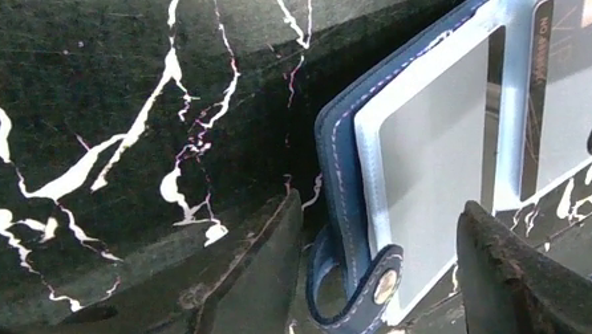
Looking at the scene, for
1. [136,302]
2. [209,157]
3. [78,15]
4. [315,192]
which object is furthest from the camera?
[315,192]

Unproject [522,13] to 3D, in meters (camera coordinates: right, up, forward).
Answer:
(0.064, 0.043, 0.153)

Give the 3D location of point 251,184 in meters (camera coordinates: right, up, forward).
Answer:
(-0.011, -0.005, 0.158)

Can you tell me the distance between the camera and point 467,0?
148 millimetres

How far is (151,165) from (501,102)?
4.03 inches

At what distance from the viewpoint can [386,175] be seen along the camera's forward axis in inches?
5.84

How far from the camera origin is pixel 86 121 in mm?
126

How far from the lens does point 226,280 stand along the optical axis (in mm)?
90

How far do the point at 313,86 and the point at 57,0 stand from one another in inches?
2.45

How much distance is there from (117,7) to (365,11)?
5.9cm

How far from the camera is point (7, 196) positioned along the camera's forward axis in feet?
0.421

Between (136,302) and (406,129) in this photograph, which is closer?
(136,302)

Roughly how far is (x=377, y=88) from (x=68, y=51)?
0.065 meters

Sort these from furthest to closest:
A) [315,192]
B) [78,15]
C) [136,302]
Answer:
[315,192], [78,15], [136,302]

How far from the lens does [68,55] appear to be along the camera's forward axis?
117 millimetres

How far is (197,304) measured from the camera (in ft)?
0.260

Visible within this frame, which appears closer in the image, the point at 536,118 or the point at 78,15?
the point at 78,15

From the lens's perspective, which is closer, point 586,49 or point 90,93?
point 90,93

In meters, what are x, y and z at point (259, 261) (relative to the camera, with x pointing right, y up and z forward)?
(-0.006, -0.016, 0.100)

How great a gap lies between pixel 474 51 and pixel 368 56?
2.9cm

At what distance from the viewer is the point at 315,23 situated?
13.8cm

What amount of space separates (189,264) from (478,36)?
9.7 centimetres

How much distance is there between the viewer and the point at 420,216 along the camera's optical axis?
0.170 metres
